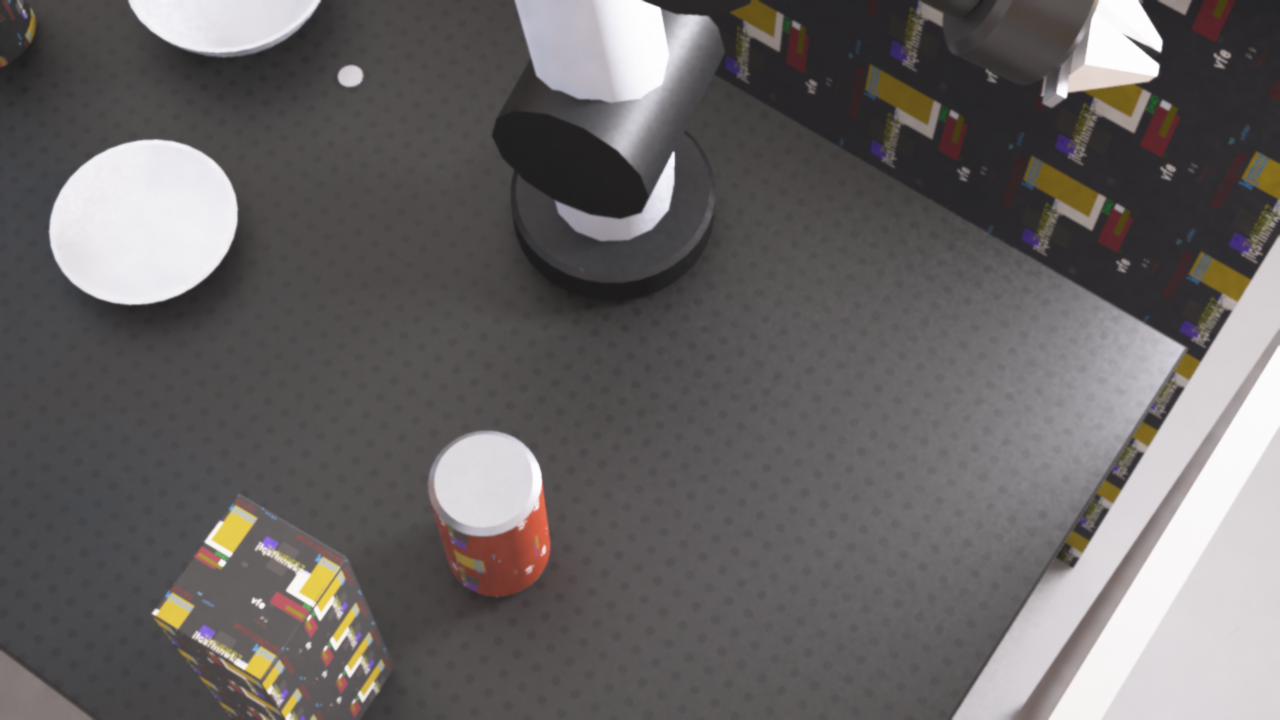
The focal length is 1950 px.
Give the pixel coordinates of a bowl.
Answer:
(143,222)

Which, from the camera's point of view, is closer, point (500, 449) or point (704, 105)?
point (500, 449)

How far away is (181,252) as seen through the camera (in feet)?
4.371

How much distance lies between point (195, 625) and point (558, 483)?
1.044 feet

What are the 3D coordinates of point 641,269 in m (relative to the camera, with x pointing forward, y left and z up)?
(1.290, -0.001, 0.060)

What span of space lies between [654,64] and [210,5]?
1.404 feet

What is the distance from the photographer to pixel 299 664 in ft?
3.405

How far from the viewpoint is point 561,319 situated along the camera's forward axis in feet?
4.312

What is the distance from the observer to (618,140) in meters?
1.145

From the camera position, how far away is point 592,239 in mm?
1300

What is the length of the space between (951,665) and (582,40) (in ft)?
1.474

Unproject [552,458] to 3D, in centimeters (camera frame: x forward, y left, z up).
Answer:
(127.2, 5.7, -6.4)

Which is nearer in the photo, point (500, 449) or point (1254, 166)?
point (500, 449)

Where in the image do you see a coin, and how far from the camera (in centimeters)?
(350, 76), 139.3 centimeters

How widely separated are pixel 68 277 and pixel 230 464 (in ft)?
0.557

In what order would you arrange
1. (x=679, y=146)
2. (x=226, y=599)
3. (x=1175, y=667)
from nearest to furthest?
(x=226, y=599)
(x=679, y=146)
(x=1175, y=667)

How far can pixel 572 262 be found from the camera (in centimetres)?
129.3

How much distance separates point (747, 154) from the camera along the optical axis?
1.367 metres

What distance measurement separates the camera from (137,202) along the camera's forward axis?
1.349m
